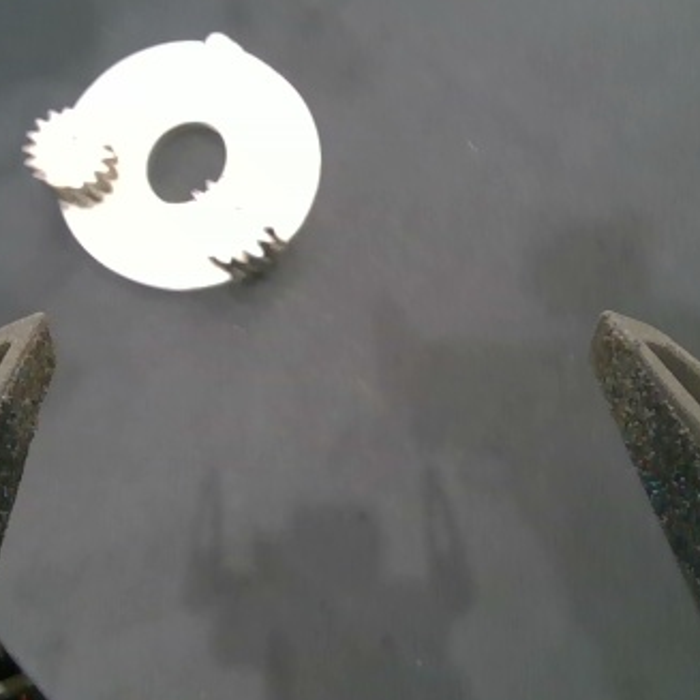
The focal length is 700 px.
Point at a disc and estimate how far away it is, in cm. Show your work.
Location: (270, 142)
Endpoints: (95, 257), (276, 76)
Size in pixels = √((276 - 95)² + (257 - 76)²) = 256 px
True size ≈ 13.5 cm
Distance from the camera = focal length × true size / size in pixels = 700 × 13.5 / 256 = 36.9 cm
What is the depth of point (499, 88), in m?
0.356
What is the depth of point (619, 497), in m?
0.315
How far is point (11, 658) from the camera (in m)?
0.344
